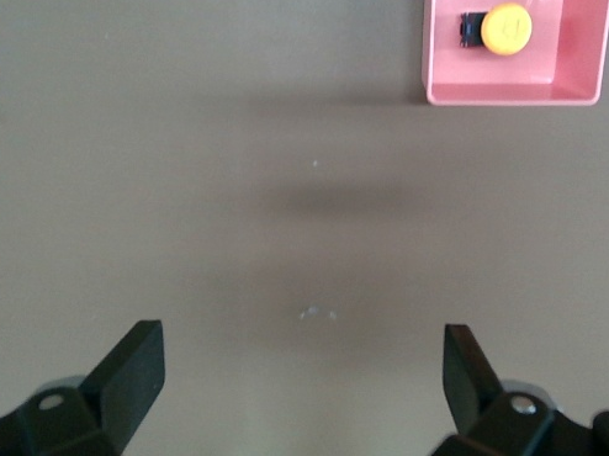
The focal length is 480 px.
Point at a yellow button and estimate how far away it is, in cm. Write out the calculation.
Pixel: (507, 24)
Endpoints: (506, 3), (506, 54)
Size in pixels = 54 − 3 = 51 px
Real size ≈ 3.9 cm
Depth = focal length × real size / size in pixels = 480 × 3.9 / 51 = 36.7 cm
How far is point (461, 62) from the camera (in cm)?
45.3
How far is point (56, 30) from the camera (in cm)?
44.3
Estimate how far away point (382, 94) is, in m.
0.46
